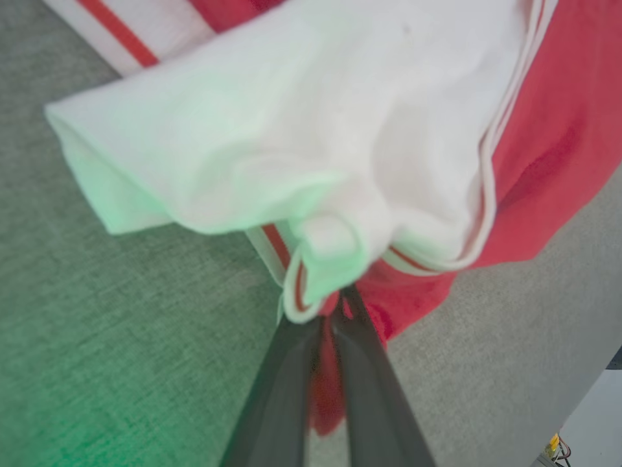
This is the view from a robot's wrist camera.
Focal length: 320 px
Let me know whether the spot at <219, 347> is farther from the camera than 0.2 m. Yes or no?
no
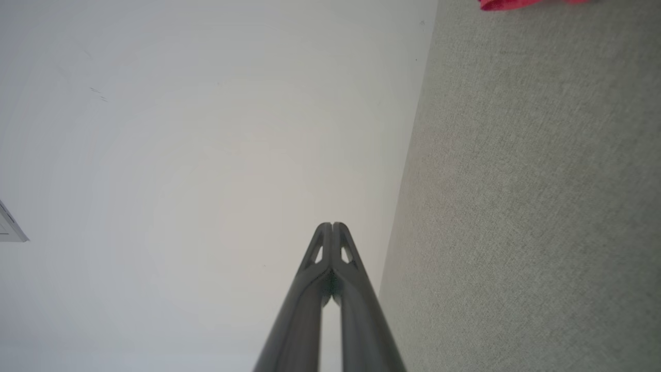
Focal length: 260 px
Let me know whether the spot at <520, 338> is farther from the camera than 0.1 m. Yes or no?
yes
